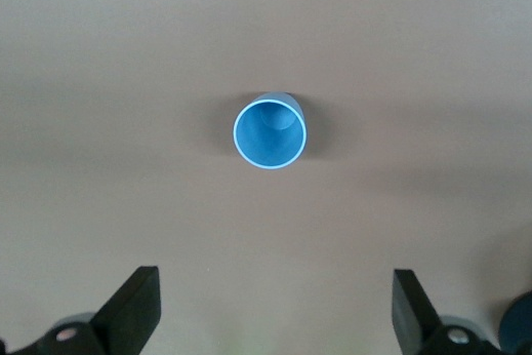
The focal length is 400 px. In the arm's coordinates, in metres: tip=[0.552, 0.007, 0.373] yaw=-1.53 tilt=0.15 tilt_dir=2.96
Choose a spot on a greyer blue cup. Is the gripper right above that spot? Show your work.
Greyer blue cup: at (270, 134)
Going straight down, the gripper lands at: (301, 122)
Error right in the image: about -0.043 m
Error up in the image: about -0.034 m
Image right, in the arm's axes = (cos(yaw), sin(yaw)) = (cos(-1.53), sin(-1.53)) = (0.041, -0.999)
Image up, in the arm's axes = (-sin(yaw), cos(yaw)) = (0.999, 0.041)
Move = error right * image right + error up * image up = -0.043 * (0.041, -0.999) + (-0.034) * (0.999, 0.041) = (-0.036, 0.042) m
Target = tip + move = (0.552, 0.007) + (-0.036, 0.042) = (0.516, 0.049) m
Distance to move = sqrt((-0.036)^2 + 0.042^2) = 0.055 m
Lined up (within 0.02 m)? 0.055 >= 0.02, so no
